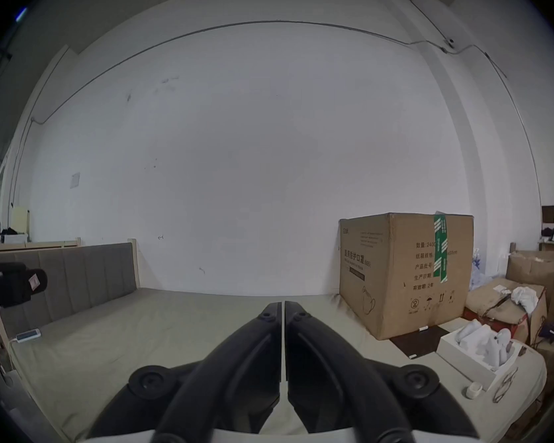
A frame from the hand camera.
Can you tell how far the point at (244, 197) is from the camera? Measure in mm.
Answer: The depth is 1206mm.
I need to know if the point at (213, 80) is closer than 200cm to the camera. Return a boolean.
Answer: true
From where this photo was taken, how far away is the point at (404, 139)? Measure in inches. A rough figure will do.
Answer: Roughly 46in from the viewpoint.
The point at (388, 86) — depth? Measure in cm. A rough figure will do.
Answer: Depth: 120cm.
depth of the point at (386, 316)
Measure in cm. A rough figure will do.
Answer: 57cm.
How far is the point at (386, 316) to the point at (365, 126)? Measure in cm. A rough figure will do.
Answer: 127cm
